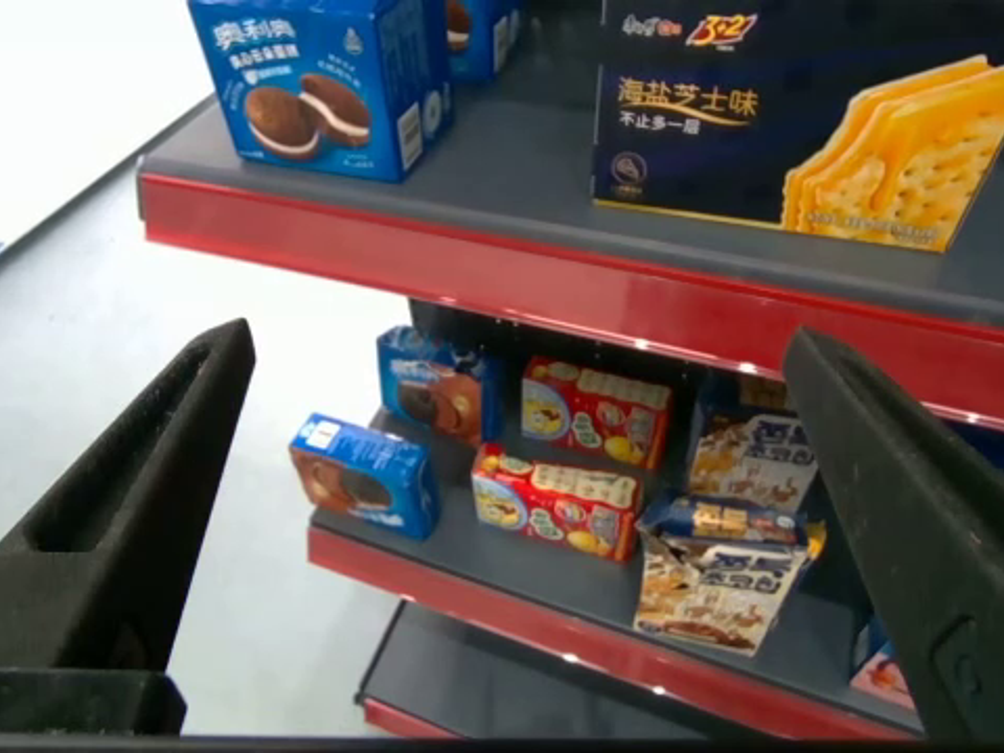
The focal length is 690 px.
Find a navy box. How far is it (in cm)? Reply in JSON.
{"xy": [327, 65], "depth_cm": 32.6}
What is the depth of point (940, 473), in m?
0.09
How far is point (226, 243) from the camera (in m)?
0.38
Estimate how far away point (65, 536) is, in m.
0.08
